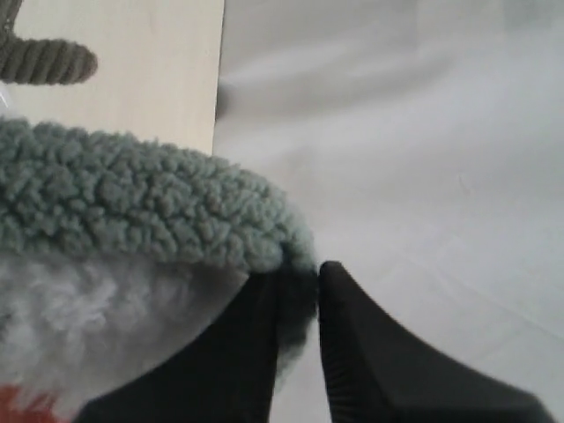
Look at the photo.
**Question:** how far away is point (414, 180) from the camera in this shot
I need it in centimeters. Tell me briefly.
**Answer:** Estimated at 41.6 cm.

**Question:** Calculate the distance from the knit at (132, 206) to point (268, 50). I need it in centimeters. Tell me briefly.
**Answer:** They're about 42.8 cm apart.

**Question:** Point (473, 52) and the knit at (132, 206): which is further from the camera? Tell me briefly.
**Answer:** Point (473, 52), by depth.

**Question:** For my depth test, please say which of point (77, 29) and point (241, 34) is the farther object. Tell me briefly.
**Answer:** It's point (241, 34).

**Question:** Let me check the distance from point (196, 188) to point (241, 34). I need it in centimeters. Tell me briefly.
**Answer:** About 44.8 cm apart.

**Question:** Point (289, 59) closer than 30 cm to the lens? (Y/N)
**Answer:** N

